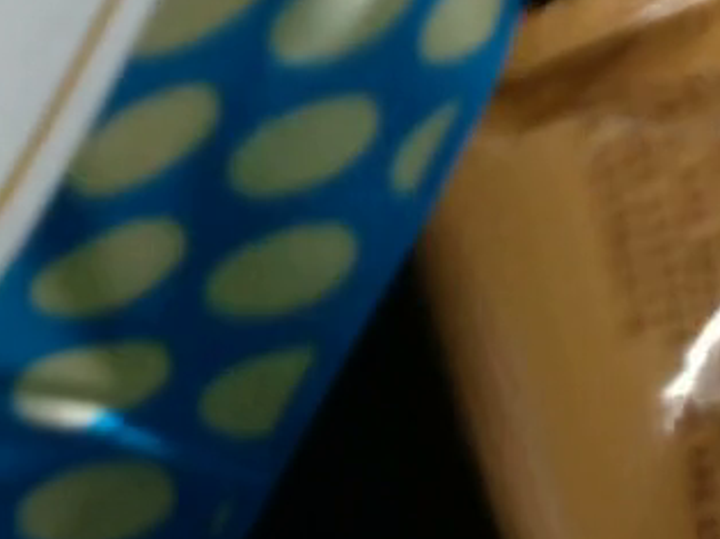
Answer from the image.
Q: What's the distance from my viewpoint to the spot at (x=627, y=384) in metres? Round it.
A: 0.09 m
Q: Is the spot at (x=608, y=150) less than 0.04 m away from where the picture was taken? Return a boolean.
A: False
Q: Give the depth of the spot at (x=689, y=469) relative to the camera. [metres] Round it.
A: 0.09 m
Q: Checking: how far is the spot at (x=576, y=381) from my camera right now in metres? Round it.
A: 0.09 m
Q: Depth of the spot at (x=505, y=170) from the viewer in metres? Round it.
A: 0.08 m
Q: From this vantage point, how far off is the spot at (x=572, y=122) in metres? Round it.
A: 0.08 m
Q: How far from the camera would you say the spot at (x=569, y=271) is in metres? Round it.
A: 0.08 m
